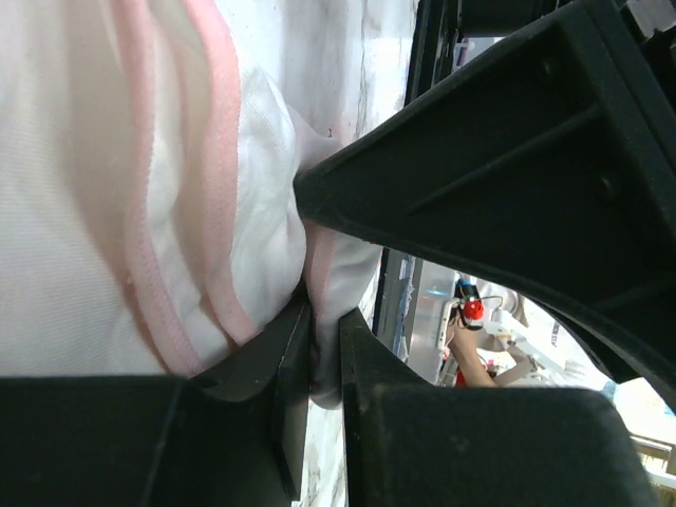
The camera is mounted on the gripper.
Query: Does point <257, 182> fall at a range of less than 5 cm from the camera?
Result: nope
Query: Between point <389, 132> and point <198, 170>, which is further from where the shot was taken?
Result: point <389, 132>
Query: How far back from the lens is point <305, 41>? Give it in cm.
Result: 13.1
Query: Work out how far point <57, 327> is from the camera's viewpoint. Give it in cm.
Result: 6.9
